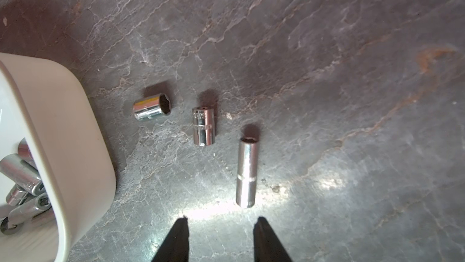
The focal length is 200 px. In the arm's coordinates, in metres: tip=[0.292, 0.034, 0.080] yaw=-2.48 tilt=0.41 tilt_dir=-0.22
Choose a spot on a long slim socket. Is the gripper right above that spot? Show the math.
Long slim socket: at (249, 143)
Spot straight below the gripper: (240, 175)
Gap right in the picture ~ 0.006 m
Gap up in the picture ~ 0.024 m
Picture right, in the arm's axes = (cos(yaw), sin(yaw)) = (cos(-2.48), sin(-2.48)) = (-0.789, -0.614)
Picture up, in the arm's axes = (-sin(yaw), cos(yaw)) = (0.614, -0.789)
Move = gap right * picture right + gap up * picture up = 0.006 * (-0.789, -0.614) + 0.024 * (0.614, -0.789) = (0.010, -0.023) m
Target = tip + move = (0.292, 0.034) + (0.010, -0.023) = (0.302, 0.011) m
Length of the move = sqrt(0.010**2 + (-0.023)**2) = 0.025 m
Lined up (within 0.02 m)? 0.025 >= 0.02, so no
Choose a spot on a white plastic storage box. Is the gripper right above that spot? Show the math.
White plastic storage box: at (28, 81)
Spot straight below the gripper: (240, 175)
Gap right in the picture ~ -0.136 m
Gap up in the picture ~ 0.063 m
Picture right, in the arm's axes = (cos(yaw), sin(yaw)) = (cos(-2.48), sin(-2.48)) = (-0.789, -0.614)
Picture up, in the arm's axes = (-sin(yaw), cos(yaw)) = (0.614, -0.789)
Move = gap right * picture right + gap up * picture up = -0.136 * (-0.789, -0.614) + 0.063 * (0.614, -0.789) = (0.146, 0.034) m
Target = tip + move = (0.292, 0.034) + (0.146, 0.034) = (0.438, 0.068) m
Length of the move = sqrt(0.146**2 + 0.034**2) = 0.150 m
Lined up (within 0.02 m)? 0.150 >= 0.02, so no
